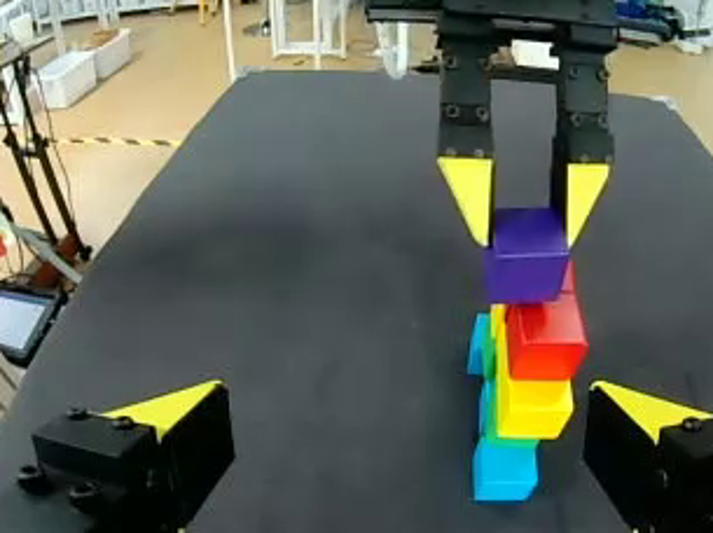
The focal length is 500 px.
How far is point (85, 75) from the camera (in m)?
2.412
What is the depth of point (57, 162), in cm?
185.1
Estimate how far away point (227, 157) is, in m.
0.518
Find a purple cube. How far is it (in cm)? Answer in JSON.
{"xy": [529, 246], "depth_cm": 19.5}
